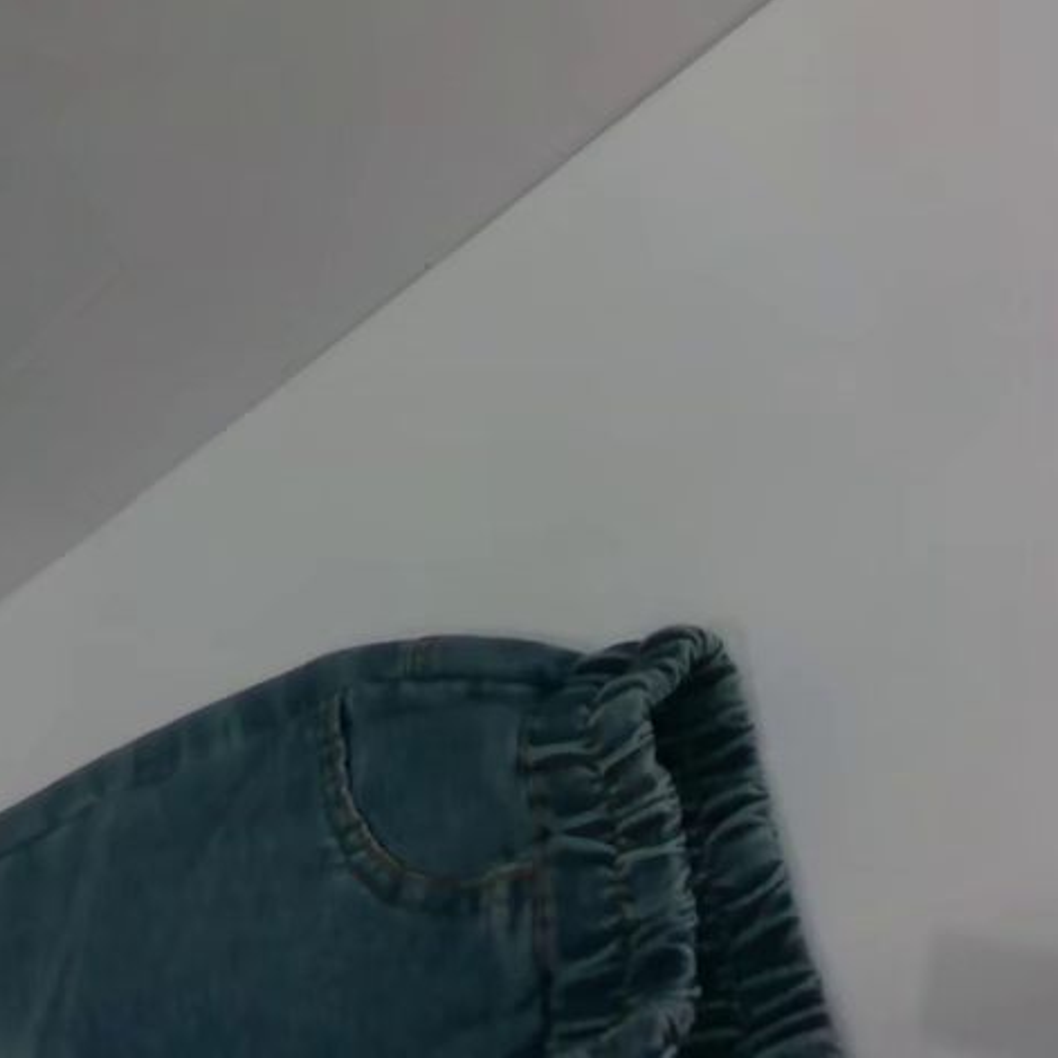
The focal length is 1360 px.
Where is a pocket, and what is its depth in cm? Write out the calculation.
Position in the image: (421, 773)
Endpoints: (424, 684), (434, 909)
Apparent size = √((434 − 424)² + (909 − 684)²) = 225 px
True size ≈ 6.6 cm
Distance = focal length × true size ÷ apparent size = 1360 × 6.6 ÷ 225 = 39.9 cm
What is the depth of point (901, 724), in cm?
31.9
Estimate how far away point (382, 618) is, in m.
0.447
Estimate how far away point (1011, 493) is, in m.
0.324
